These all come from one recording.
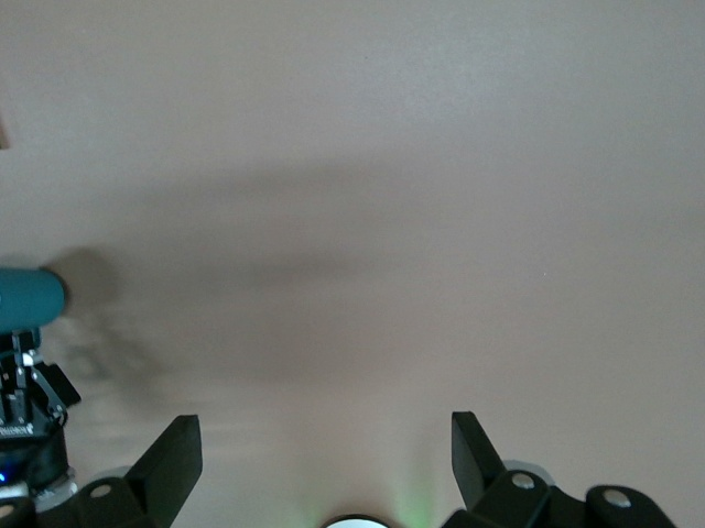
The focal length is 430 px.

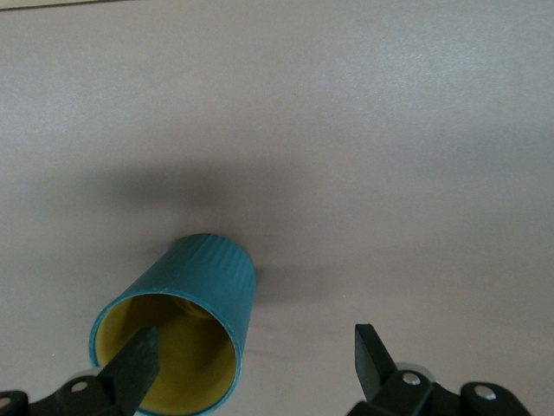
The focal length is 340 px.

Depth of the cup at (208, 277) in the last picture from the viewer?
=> 191 mm
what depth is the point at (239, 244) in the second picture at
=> 257 mm
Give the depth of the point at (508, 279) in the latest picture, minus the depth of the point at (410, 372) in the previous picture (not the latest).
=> -336 mm
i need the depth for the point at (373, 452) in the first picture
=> 638 mm
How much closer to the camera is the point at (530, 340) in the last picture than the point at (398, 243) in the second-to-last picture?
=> 264 mm
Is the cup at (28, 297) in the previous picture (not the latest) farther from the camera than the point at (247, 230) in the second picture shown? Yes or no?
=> yes
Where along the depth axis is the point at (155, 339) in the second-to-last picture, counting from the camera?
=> 585 mm
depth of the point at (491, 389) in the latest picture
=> 94 mm
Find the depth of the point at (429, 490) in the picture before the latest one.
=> 659 mm
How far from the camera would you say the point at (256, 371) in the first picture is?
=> 597 mm
